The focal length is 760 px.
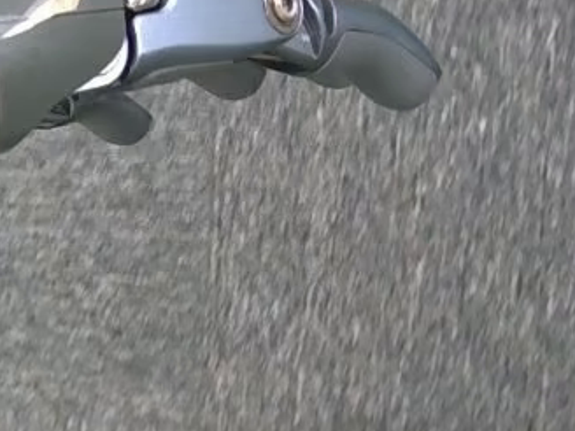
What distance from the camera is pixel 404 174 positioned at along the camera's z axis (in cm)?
34.2

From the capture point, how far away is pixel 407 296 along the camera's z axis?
34.1cm

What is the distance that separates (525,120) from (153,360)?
20.3cm

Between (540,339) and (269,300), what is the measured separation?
121 millimetres

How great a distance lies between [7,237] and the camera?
0.39 meters

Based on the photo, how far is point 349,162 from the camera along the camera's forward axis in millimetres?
347

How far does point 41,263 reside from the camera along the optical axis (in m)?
0.38

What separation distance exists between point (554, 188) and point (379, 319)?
93 mm

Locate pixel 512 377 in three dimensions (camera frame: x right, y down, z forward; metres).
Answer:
(0.097, 0.071, 0.329)

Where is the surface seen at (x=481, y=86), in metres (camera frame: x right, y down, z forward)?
(0.082, -0.054, 0.335)

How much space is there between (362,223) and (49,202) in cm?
15.8

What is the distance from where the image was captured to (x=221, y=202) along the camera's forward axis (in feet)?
1.18

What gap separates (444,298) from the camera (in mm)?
337

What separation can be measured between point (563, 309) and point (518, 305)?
1.8 cm

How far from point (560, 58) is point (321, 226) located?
0.12 metres

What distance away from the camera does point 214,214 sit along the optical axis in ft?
1.19

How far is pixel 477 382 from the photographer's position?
0.33m

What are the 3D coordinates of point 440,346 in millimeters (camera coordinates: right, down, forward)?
(67, 58, 336)
